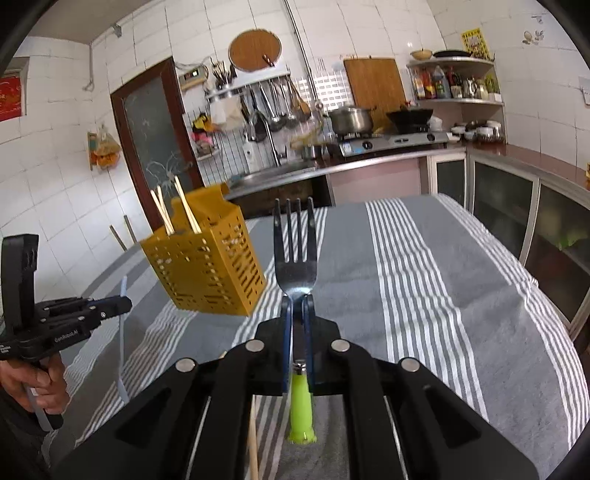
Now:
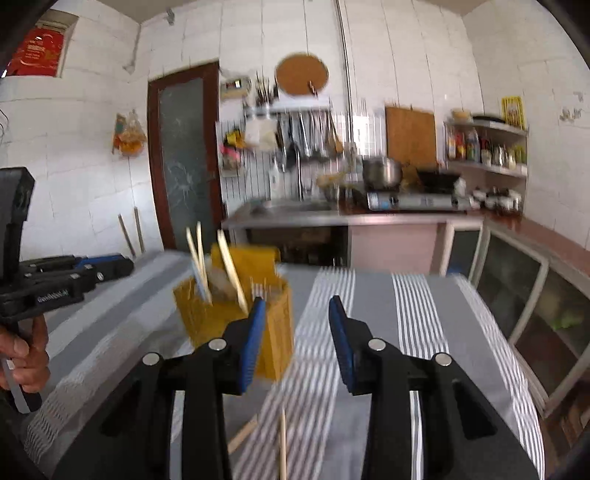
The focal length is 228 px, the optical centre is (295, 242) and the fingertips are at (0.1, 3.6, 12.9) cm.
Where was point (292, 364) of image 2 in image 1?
[264, 296]
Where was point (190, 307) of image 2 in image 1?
[156, 251]
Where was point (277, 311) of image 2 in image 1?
[222, 226]
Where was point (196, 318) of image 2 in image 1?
[165, 265]
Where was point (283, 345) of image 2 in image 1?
[245, 272]
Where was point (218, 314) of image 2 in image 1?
[175, 246]
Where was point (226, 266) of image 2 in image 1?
[186, 212]
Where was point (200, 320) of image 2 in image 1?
[166, 263]
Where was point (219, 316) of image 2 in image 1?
[178, 248]
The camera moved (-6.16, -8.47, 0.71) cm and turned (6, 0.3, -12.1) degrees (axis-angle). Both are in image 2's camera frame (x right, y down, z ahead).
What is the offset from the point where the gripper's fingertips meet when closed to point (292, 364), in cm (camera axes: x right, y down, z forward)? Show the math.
Match in image 1: (264, 296)
Lens distortion: too large to triangulate
Depth by eye ≈ 30.4 cm
Right of the camera ≈ -0.4 cm
Down from the camera ≈ 18.0 cm
From the fingertips = (right, down, depth) - fingertips = (-0.4, 18.0, 30.4) - (0.1, 3.6, 12.9) = (-0.5, 14.4, 17.5) cm
Would closing now pinch that exact spot? no
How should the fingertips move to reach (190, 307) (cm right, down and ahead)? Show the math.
Match in image 1: (156, 251)
Lens distortion: too large to triangulate
Depth by eye ≈ 27.0 cm
Right of the camera ≈ -13.9 cm
Down from the camera ≈ 8.6 cm
From the fingertips = (right, down, depth) - fingertips = (-13.9, 8.6, 27.0) - (0.1, 3.6, 12.9) = (-14.0, 5.0, 14.1) cm
Would closing now pinch that exact spot? no
